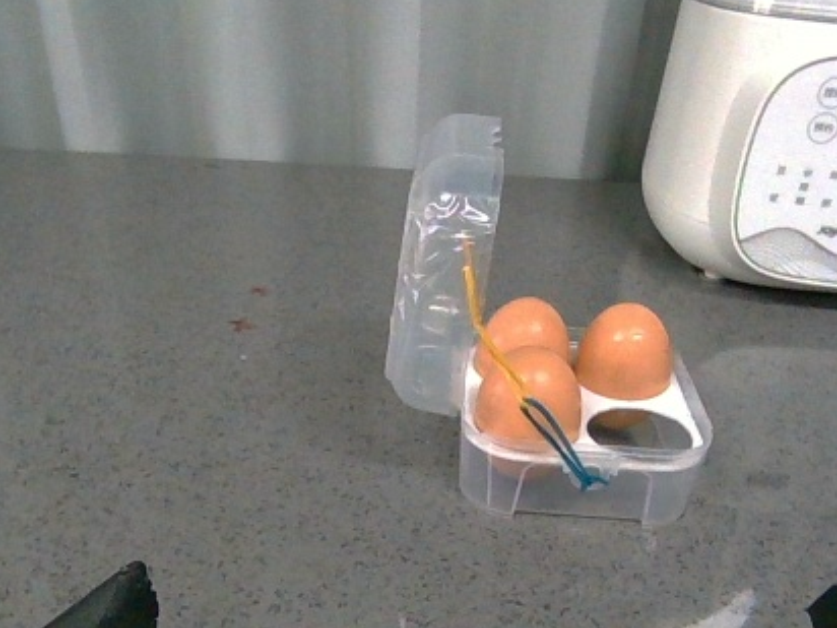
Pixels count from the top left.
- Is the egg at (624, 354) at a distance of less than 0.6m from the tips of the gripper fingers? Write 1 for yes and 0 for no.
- 1
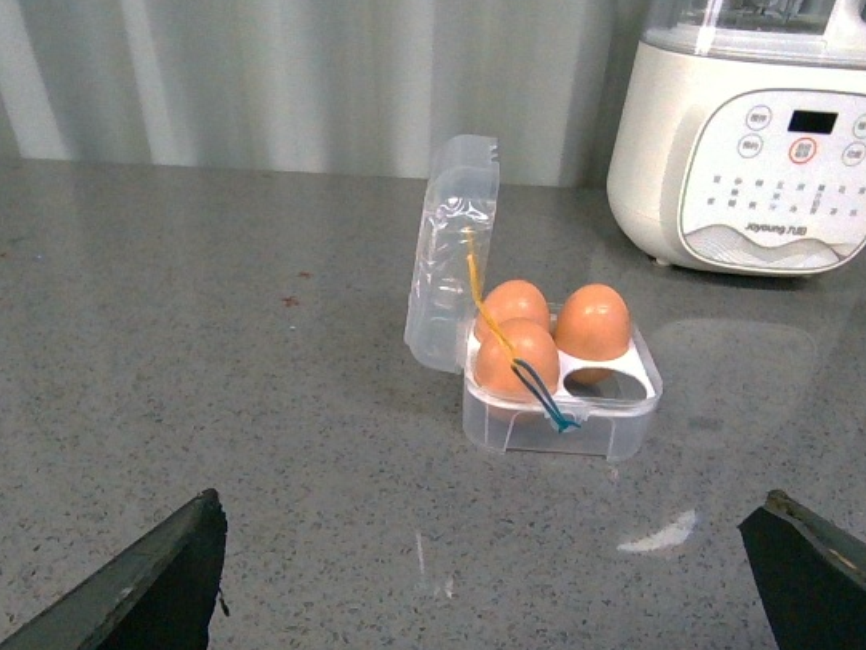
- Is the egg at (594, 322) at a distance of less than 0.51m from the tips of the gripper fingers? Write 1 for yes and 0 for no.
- 1
